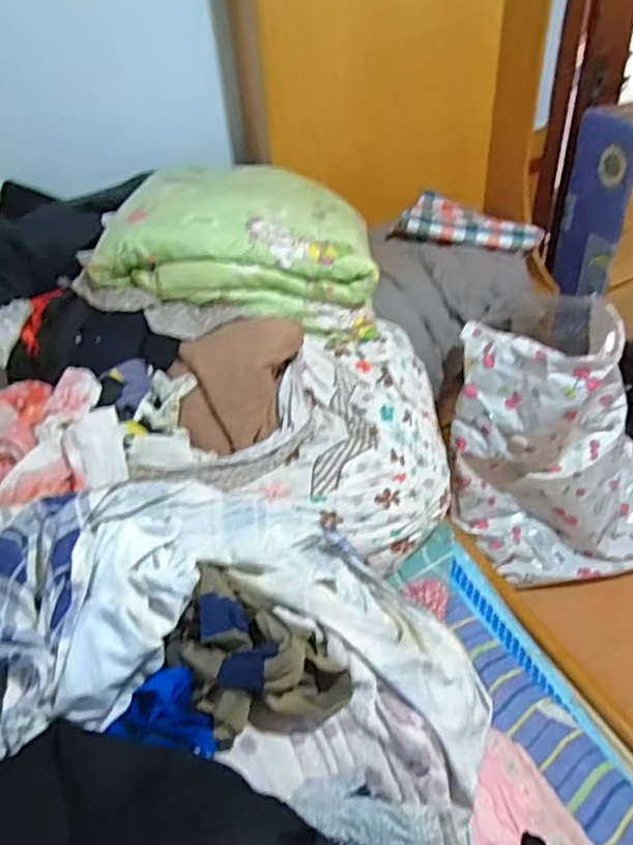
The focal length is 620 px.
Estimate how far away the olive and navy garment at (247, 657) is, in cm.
69.8
